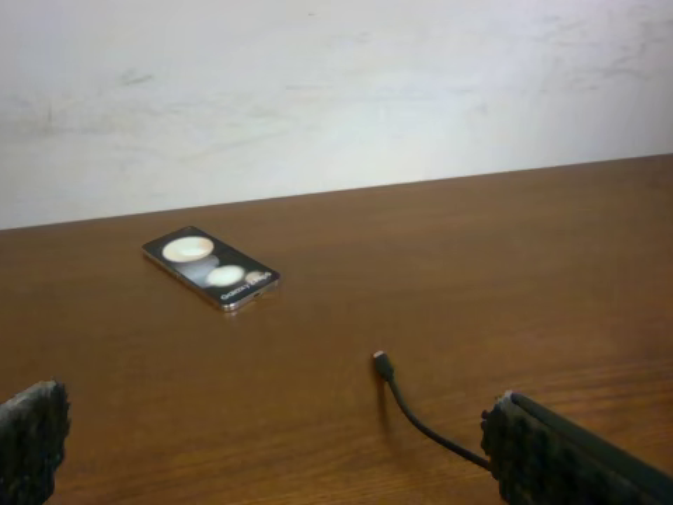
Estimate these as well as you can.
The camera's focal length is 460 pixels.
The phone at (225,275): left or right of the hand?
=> Left
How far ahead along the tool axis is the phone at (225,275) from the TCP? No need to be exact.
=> 33 centimeters
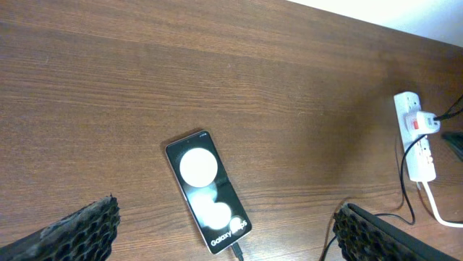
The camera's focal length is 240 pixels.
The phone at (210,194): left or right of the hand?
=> Left
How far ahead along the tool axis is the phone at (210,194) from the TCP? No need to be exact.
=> 19 centimeters
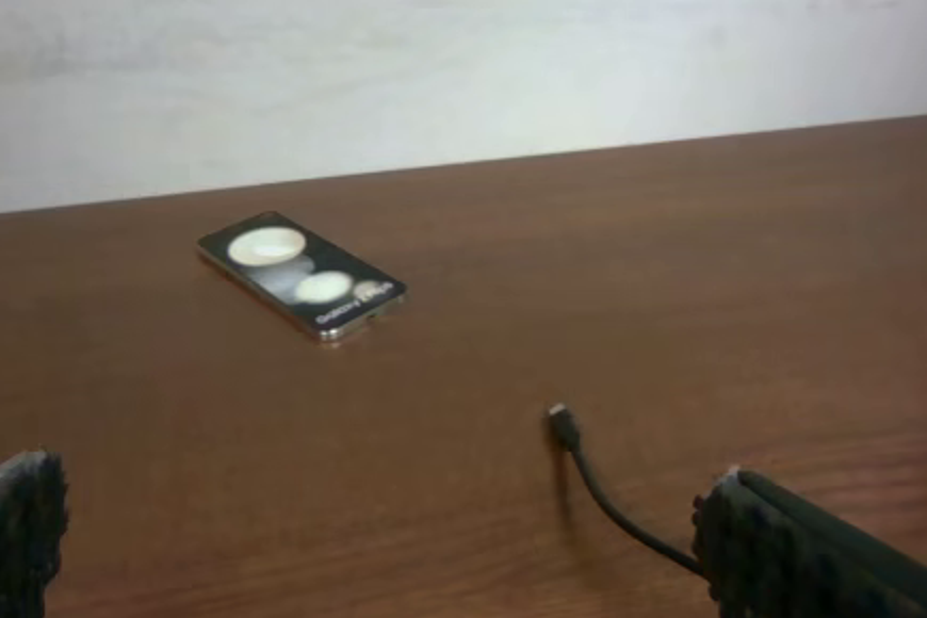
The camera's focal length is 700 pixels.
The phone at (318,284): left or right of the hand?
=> Left
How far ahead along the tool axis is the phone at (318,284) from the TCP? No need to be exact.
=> 33 centimeters
